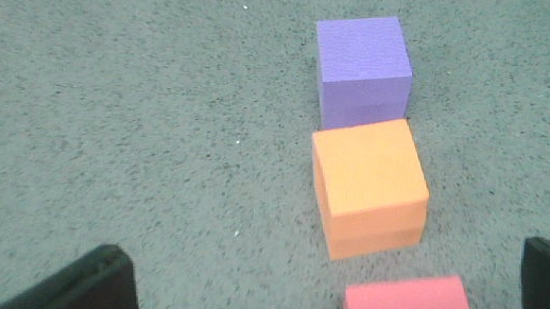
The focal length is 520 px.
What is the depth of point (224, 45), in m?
0.453
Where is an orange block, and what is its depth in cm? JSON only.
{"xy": [370, 178], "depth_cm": 30.0}
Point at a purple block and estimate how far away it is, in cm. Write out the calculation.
Pixel: (362, 64)
Opposite edges: (319, 75), (411, 70)
Size in pixels = sqrt((411 - 319)^2 + (75 - 70)^2) = 92 px
Real size ≈ 6.3 cm
Distance = focal length * real size / size in pixels = 520 * 6.3 / 92 = 35.6 cm
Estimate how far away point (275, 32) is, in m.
0.462
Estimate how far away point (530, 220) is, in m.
0.355
